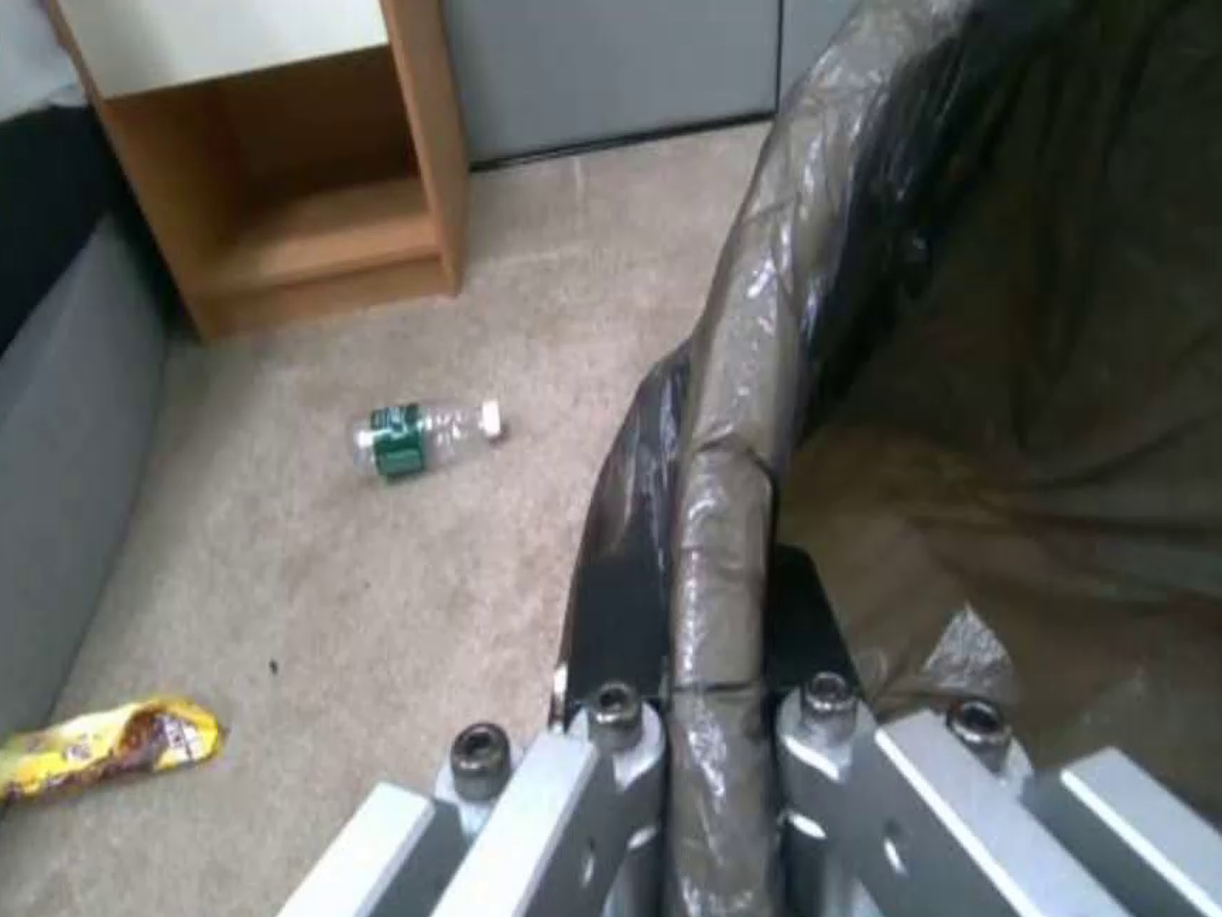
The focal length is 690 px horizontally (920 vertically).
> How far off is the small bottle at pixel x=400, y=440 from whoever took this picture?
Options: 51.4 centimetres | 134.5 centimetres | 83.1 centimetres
83.1 centimetres
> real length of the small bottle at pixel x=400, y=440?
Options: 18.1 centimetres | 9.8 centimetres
18.1 centimetres
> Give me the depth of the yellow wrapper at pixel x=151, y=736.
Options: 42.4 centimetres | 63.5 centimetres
63.5 centimetres
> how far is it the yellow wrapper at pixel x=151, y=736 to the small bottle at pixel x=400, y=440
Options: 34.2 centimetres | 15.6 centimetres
34.2 centimetres
